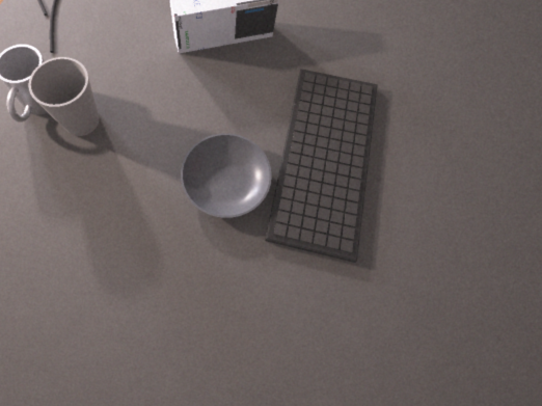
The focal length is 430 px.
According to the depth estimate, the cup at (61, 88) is 24 in from the camera.
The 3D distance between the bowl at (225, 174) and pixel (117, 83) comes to 10 in.
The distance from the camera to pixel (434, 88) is 30 in.
